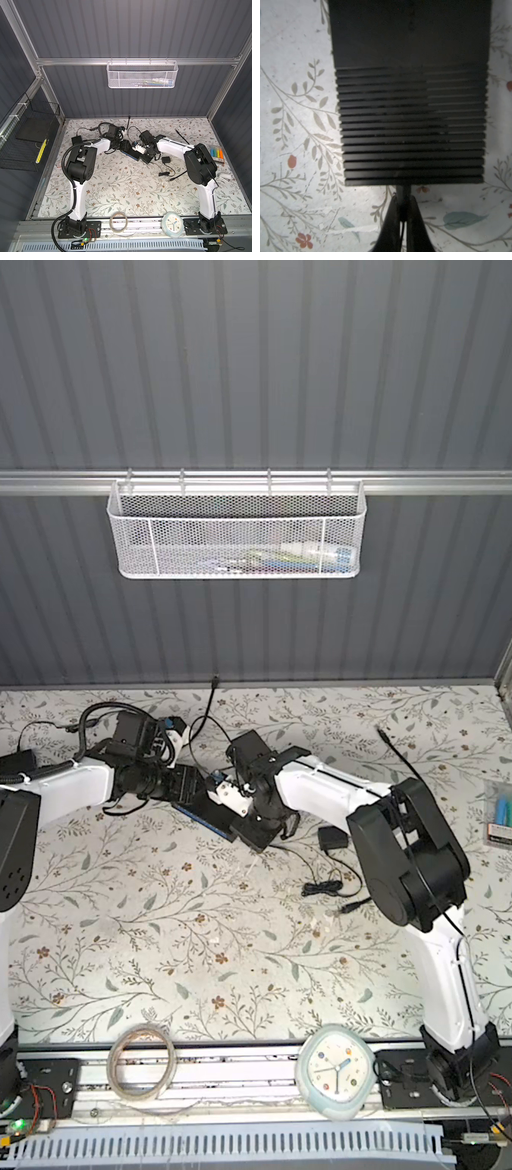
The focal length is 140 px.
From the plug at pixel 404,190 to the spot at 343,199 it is 5.2 cm.
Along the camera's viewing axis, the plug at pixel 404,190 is 8.1 cm out.
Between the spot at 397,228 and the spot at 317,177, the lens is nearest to the spot at 397,228.
